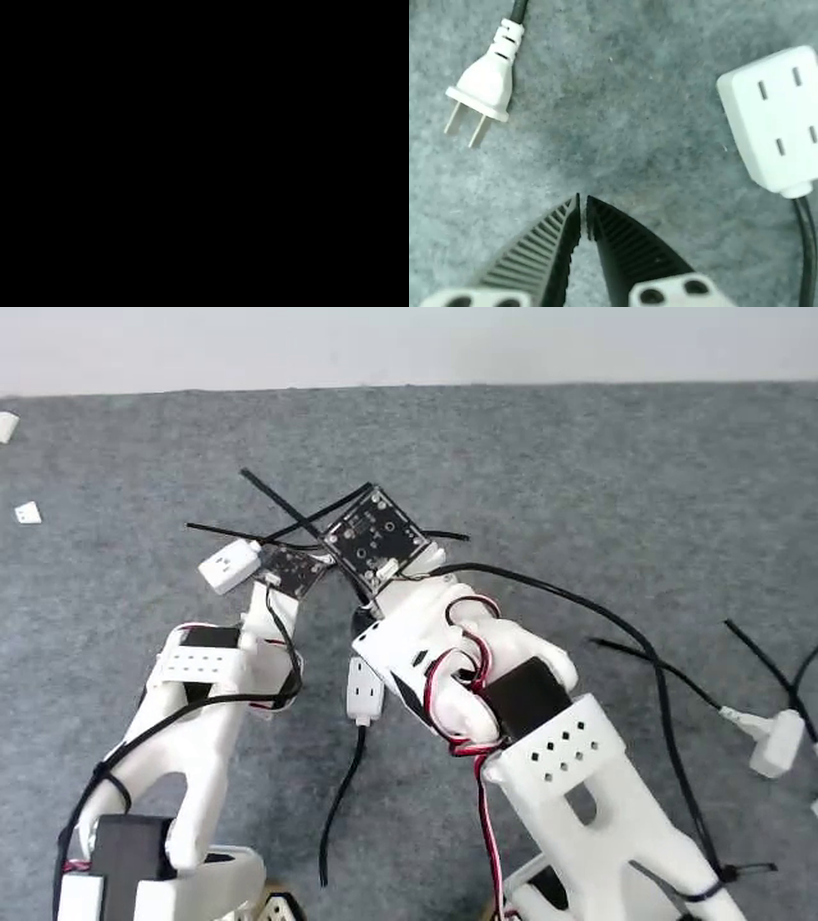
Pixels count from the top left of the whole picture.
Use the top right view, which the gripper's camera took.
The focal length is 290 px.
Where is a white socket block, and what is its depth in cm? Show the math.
Pixel: (776, 134)
Edge pixels: (762, 58), (807, 194)
Size in the image = √((807 - 762)² + (194 - 58)²) = 143 px
Physical size ≈ 5.1 cm
Depth = focal length · physical size / size in the image = 290 · 5.1 / 143 = 10.3 cm
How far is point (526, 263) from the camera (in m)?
0.08
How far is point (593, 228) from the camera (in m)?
0.11
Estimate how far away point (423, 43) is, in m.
0.11
